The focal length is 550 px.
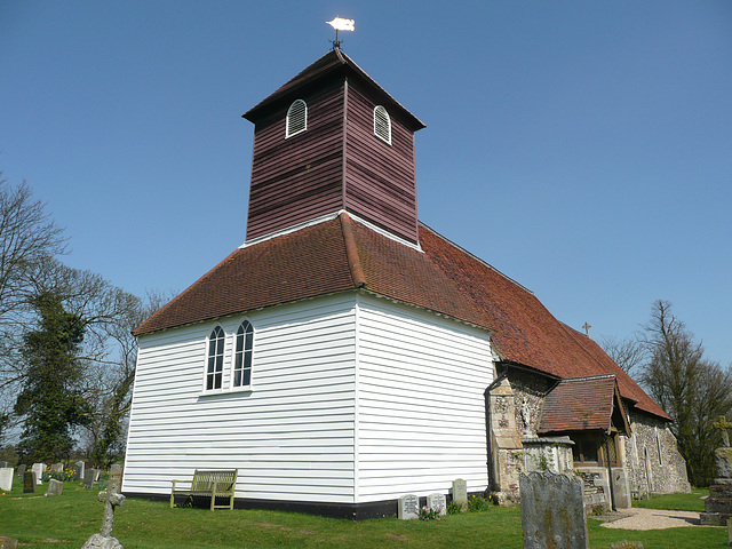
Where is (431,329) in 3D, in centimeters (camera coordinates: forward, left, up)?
(1573, -187, -158)

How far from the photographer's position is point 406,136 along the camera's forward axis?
69.3ft

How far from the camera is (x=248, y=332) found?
601 inches

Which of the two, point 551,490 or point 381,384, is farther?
point 381,384

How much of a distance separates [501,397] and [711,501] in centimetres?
590

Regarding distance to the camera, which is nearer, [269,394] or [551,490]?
[551,490]

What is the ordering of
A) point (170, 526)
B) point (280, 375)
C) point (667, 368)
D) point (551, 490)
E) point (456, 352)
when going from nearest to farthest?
1. point (551, 490)
2. point (170, 526)
3. point (280, 375)
4. point (456, 352)
5. point (667, 368)

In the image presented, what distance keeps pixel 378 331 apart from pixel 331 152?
678 cm

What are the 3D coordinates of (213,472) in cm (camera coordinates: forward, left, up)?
(1445, 399, -519)

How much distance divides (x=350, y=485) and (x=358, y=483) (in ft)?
0.62

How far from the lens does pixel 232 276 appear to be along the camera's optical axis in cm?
1742

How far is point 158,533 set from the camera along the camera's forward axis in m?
11.5

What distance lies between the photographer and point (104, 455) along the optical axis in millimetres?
36250

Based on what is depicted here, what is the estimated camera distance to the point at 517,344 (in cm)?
1988

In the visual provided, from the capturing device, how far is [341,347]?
43.4 ft

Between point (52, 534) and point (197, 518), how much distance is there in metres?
2.90

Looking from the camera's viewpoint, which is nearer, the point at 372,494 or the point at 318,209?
the point at 372,494

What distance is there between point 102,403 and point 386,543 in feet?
106

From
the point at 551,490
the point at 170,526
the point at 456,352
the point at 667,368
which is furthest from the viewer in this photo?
the point at 667,368

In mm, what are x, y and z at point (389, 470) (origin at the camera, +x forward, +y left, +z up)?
(13172, -559, -4676)

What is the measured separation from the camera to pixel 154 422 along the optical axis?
16594 mm

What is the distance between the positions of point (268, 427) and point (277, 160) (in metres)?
9.63

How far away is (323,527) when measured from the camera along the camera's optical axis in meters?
11.5
